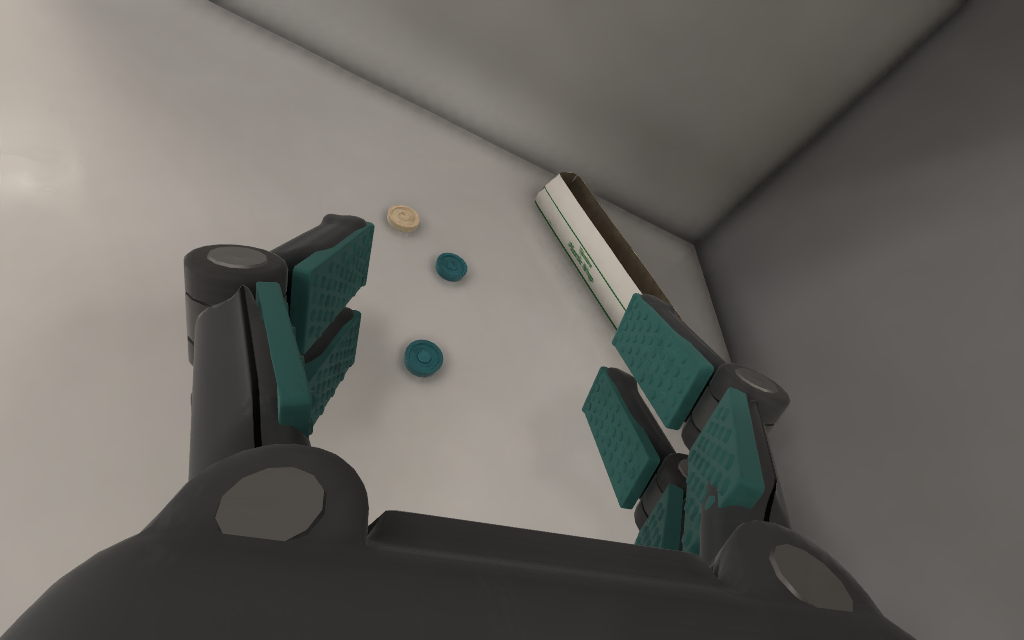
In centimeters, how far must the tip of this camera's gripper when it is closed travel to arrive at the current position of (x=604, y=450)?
5.1

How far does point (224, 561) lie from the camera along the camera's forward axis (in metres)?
0.03

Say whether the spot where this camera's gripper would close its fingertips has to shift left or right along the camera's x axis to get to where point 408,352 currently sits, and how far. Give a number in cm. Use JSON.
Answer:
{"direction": "left", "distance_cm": 7.2}

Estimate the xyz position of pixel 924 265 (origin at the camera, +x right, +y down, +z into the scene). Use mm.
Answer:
(366, -48, 357)

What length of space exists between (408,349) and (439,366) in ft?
0.09

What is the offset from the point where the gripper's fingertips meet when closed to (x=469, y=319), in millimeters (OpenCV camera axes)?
(-31, -8, 230)

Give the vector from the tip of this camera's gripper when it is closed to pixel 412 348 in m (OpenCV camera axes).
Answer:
(-0.070, 0.015, 0.180)

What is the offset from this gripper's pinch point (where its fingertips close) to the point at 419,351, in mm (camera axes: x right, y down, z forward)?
(-65, 17, 181)

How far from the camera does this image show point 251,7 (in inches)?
17.89

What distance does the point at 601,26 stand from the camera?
0.44 m

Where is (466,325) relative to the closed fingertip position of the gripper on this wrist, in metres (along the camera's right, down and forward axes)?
(-0.033, -0.002, 0.225)

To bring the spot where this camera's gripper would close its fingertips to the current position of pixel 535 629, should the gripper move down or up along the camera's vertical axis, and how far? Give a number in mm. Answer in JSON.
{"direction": "down", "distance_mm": 16}

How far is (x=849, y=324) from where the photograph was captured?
39.7 cm

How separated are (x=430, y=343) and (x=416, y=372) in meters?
0.03

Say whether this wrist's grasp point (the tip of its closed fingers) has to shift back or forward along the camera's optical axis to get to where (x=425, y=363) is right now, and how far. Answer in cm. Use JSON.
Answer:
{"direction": "forward", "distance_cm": 17.7}

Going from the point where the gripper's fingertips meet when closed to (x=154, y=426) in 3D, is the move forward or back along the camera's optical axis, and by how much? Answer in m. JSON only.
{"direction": "forward", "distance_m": 0.090}

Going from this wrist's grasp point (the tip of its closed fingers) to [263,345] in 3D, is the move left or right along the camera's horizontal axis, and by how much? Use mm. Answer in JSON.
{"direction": "left", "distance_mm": 28}

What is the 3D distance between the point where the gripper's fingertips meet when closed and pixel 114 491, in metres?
0.22

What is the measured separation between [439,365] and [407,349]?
1.06 inches

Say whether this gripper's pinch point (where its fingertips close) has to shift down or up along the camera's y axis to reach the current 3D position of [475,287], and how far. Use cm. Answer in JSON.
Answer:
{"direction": "up", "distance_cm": 3.8}
